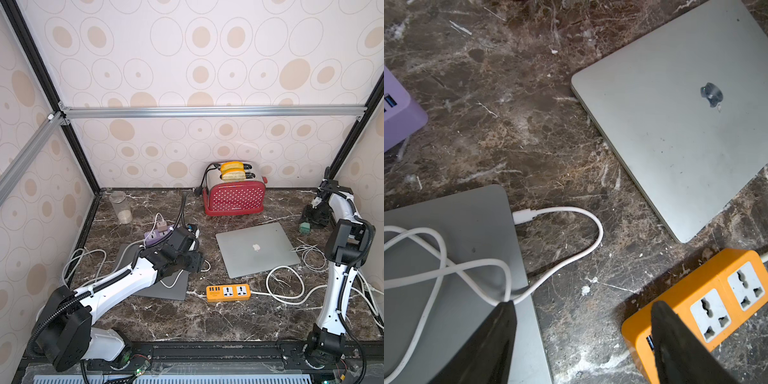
From the hand camera's perspective, the purple power strip at (386, 129) is offset from the gripper centerline by 5.0 cm up.
The separation between the fingertips and the grey laptop at (463, 213) measures 14.5 cm.
The sideways correction needed to align the end effector with the purple power strip at (386, 129) is 16.5 cm left.
